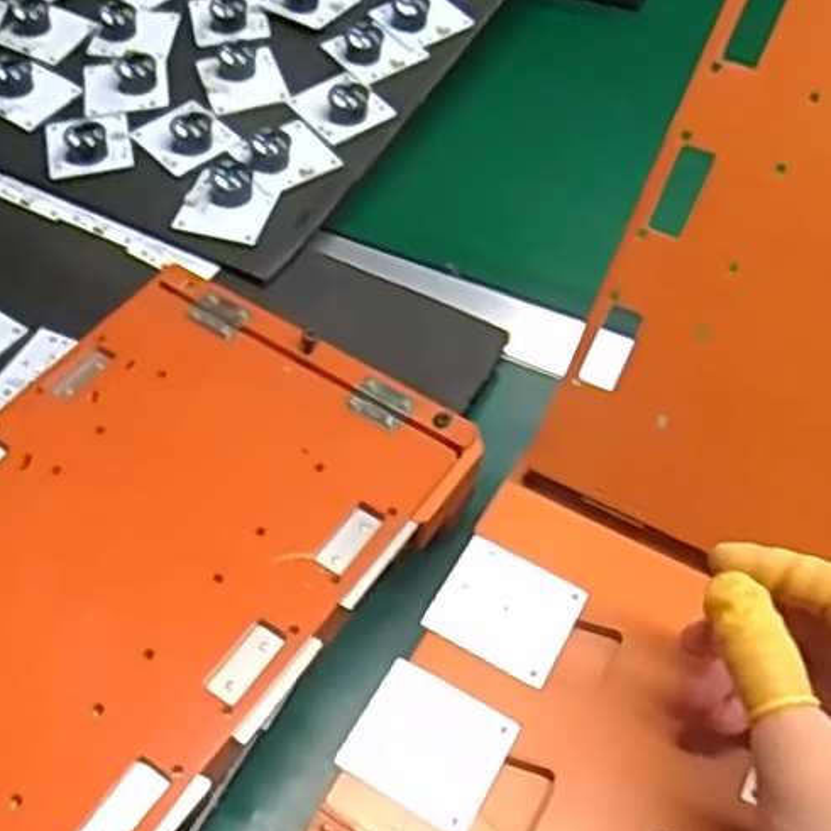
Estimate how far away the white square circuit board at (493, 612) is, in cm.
37.1
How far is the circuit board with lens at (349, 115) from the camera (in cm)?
56.2
